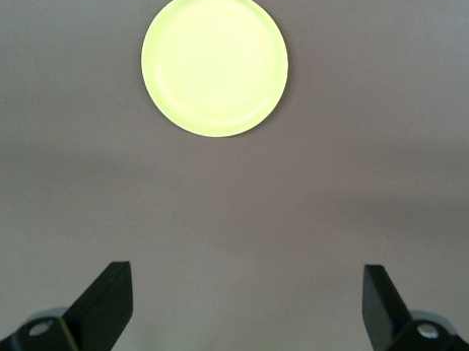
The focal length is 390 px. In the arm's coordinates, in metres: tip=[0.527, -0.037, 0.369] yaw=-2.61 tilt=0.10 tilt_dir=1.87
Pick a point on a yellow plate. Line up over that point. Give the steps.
Yellow plate: at (215, 75)
Where the gripper would land: (272, 117)
Offset right in the picture ≈ -0.074 m
Offset up in the picture ≈ 0.057 m
Picture right, in the arm's axes = (cos(yaw), sin(yaw)) = (cos(-2.61), sin(-2.61)) = (-0.862, -0.507)
Picture up, in the arm's axes = (-sin(yaw), cos(yaw)) = (0.507, -0.862)
Move = offset right × picture right + offset up × picture up = -0.074 × (-0.862, -0.507) + 0.057 × (0.507, -0.862) = (0.093, -0.012) m
Target = tip + move = (0.527, -0.037) + (0.093, -0.012) = (0.620, -0.049) m
Distance to move = √(0.093² + (-0.012)²) = 0.094 m
Already lined up (within 0.02 m)? 0.094 ≥ 0.02, so no
